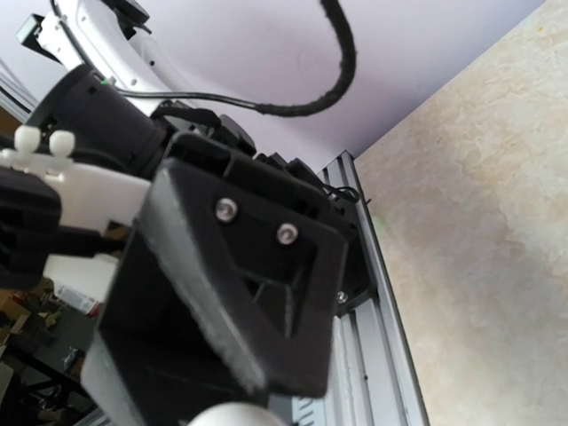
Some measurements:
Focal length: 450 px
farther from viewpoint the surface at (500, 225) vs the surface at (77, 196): surface at (500, 225)
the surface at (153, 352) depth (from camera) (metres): 0.143
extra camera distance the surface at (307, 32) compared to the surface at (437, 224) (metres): 0.160
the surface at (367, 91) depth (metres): 0.640
